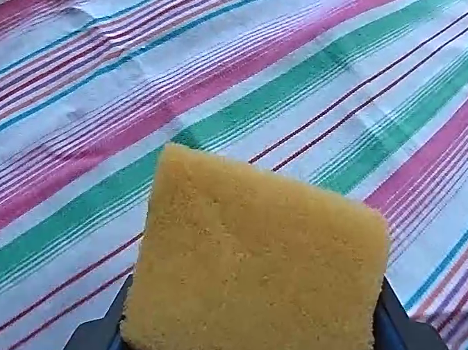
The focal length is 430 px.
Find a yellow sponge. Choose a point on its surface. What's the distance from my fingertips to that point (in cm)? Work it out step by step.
Where the fingertips would meet: at (254, 279), depth ~ 13.1 cm
Yellow sponge: at (258, 272), depth ~ 9.6 cm
Ahead = object depth - fingertip depth = 9.6 - 13.1 = -3.5 cm
Right of the fingertips ~ 0.1 cm
Down from the fingertips ~ -1.1 cm
Straight-line distance = sqrt(ahead**2 + right**2 + down**2) = sqrt((-3.5)**2 + 0.1**2 + (-1.1)**2) = 3.7 cm
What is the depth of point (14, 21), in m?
0.179
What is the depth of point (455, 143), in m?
0.184
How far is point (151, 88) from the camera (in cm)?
17.4
